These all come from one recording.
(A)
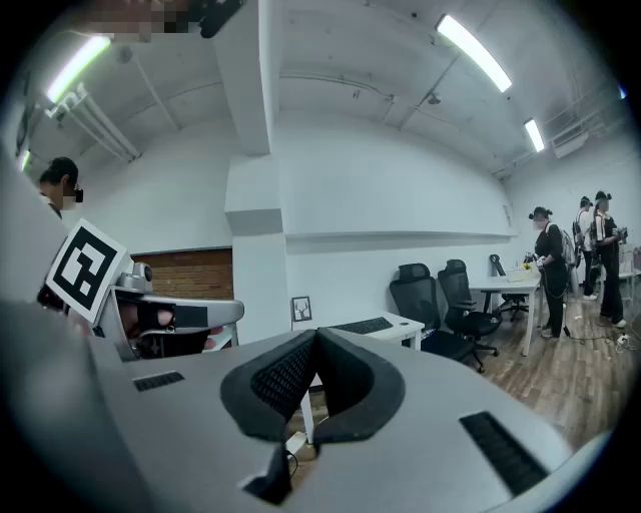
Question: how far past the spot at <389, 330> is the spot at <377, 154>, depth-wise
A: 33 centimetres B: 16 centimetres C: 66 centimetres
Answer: C

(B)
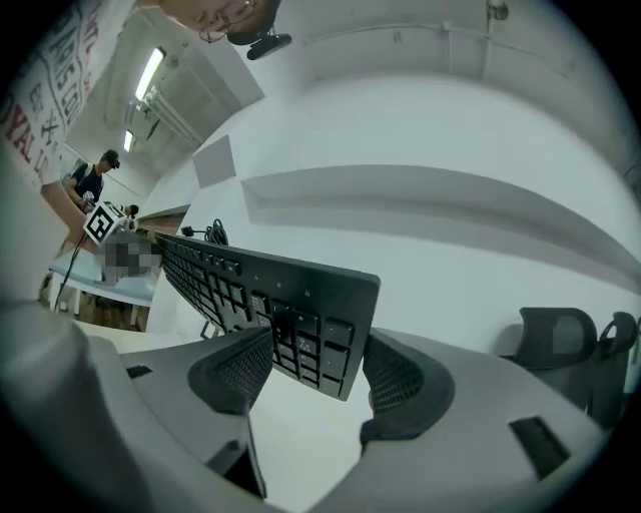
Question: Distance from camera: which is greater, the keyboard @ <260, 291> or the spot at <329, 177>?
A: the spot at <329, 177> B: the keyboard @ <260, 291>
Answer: A

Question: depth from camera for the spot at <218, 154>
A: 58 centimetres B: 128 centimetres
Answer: A

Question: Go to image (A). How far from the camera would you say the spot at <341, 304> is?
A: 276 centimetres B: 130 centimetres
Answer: B

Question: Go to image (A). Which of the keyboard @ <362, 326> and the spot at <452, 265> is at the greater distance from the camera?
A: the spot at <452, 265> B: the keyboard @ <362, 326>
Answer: A

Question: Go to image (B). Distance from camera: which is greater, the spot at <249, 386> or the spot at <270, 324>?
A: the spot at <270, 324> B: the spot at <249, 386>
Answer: A

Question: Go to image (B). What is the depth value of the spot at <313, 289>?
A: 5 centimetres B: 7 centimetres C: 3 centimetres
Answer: B

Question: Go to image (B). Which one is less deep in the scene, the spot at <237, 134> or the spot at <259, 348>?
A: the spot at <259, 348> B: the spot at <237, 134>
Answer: A

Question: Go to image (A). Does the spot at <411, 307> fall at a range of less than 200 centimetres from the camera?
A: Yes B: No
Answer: A

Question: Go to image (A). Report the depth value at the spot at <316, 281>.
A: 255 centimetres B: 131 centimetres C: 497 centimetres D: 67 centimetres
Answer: B

